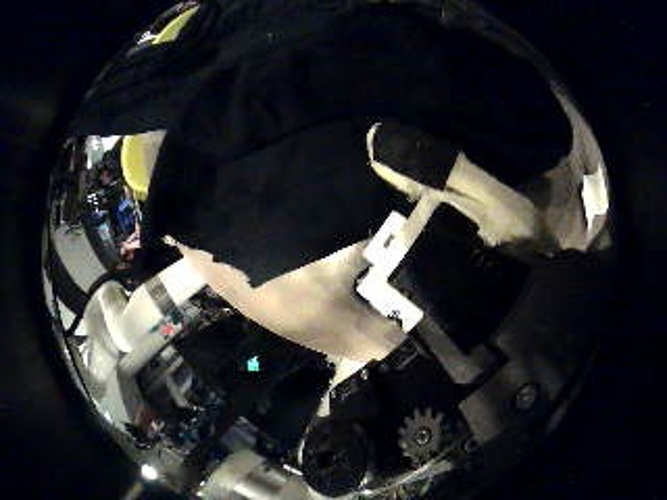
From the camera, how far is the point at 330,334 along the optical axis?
0.136m

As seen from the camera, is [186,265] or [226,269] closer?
[226,269]

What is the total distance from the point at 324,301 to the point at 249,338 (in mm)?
275

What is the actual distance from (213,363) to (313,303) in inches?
13.82

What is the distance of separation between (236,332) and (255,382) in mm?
171

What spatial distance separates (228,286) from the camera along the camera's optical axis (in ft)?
0.607

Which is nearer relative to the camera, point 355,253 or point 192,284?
point 355,253

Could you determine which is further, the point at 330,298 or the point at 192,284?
the point at 192,284

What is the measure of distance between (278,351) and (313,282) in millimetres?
316

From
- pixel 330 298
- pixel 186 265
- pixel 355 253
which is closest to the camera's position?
pixel 355 253

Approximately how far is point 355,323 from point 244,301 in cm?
14.4

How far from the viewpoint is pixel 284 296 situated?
0.136 metres

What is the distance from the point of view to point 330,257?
0.096m

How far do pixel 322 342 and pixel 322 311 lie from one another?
54mm

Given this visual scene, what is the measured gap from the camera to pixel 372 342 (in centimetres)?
11.9

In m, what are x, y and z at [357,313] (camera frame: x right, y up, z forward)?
(0.021, -0.050, 0.109)

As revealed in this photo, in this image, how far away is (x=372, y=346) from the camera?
0.400 ft

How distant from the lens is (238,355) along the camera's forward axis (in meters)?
0.244

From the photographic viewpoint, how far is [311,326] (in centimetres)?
14.1

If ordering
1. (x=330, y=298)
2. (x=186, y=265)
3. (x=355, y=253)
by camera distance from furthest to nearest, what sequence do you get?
(x=186, y=265), (x=330, y=298), (x=355, y=253)

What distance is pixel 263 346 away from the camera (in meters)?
0.304

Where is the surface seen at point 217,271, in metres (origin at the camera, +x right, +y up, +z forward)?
(-0.147, -0.034, 0.180)

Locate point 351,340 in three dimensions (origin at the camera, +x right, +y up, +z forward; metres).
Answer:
(0.021, -0.086, 0.128)
